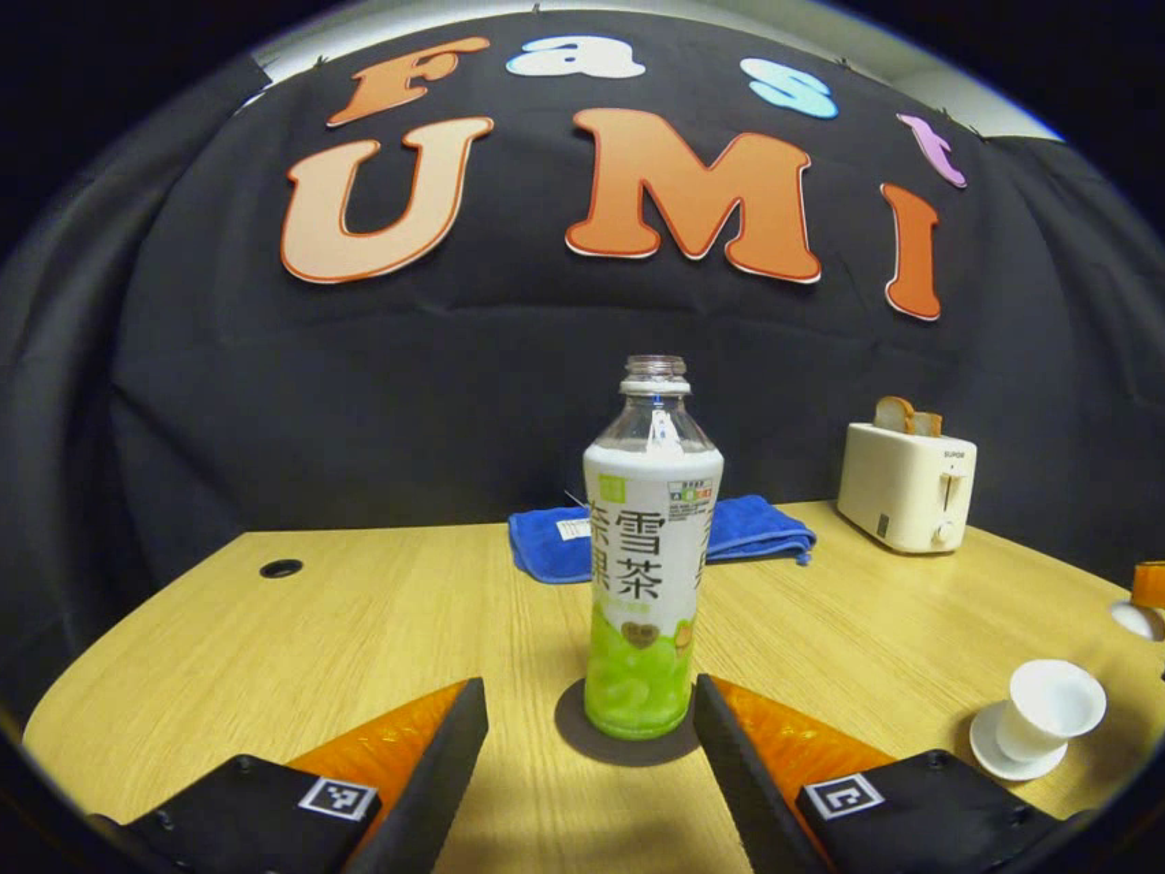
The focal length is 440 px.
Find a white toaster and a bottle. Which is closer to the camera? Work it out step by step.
White toaster: pixel (905, 469), depth ≈ 40.9 cm
Bottle: pixel (650, 462), depth ≈ 17.0 cm
Compare the depths: 17.0 < 40.9
Closer: bottle
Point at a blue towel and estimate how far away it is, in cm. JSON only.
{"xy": [754, 531], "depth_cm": 45.9}
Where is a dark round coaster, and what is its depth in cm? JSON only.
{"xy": [614, 750], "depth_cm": 20.8}
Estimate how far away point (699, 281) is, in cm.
48.2
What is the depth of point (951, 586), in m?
0.352
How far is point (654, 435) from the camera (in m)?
0.173
